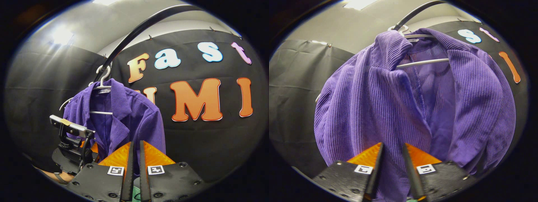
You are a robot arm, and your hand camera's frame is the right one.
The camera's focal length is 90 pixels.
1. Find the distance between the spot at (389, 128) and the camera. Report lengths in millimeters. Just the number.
117
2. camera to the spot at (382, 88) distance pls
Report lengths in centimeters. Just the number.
12.5
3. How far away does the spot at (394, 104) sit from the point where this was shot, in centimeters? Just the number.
12.7
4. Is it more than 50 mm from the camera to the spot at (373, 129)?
yep
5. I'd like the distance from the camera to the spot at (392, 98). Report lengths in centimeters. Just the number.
12.6
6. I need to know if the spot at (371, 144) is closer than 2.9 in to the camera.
nope
